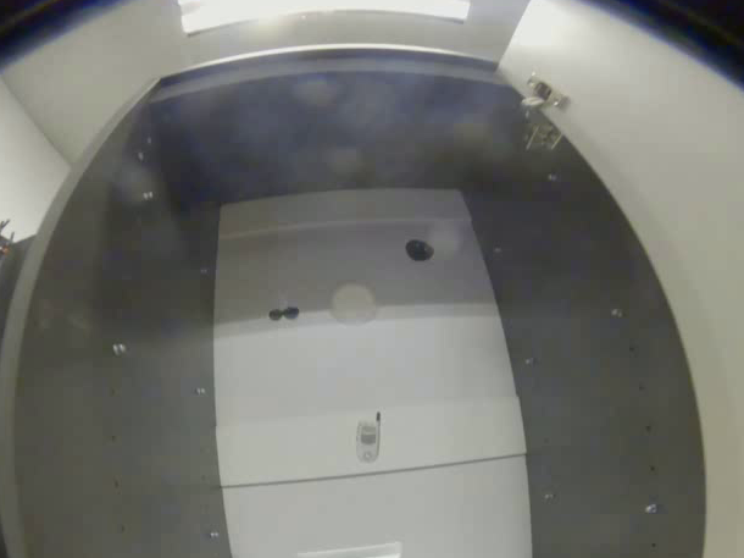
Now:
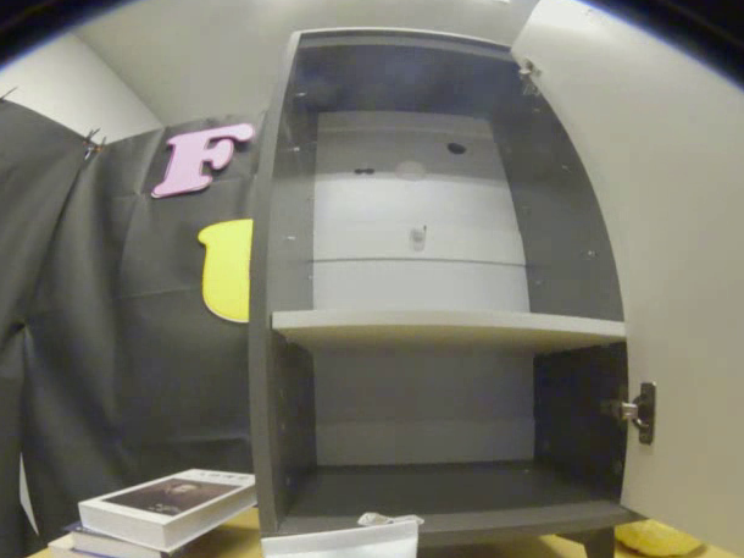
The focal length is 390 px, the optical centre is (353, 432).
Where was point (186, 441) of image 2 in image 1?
out of view
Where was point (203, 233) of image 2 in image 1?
hidden
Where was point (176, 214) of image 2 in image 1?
hidden
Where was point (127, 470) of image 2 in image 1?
out of view
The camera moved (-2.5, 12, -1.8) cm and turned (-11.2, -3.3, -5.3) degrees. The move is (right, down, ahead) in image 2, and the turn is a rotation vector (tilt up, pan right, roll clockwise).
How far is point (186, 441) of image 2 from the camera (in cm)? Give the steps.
Match in image 1: out of view, so can't triangulate
Estimated depth: about 32.0 cm
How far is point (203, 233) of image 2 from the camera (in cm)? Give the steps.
Match in image 1: hidden, so can't triangulate
Estimated depth: about 30.9 cm
